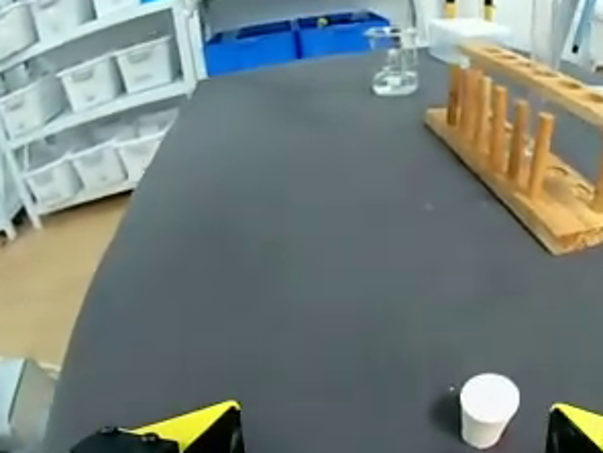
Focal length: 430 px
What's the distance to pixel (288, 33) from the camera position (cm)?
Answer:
177.5
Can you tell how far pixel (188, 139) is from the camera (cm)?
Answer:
50.4
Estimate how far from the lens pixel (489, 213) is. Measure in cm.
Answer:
27.6
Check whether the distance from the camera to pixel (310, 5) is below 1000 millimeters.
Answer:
No
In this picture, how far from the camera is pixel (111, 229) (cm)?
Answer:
201.7
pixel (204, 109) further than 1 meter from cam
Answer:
No
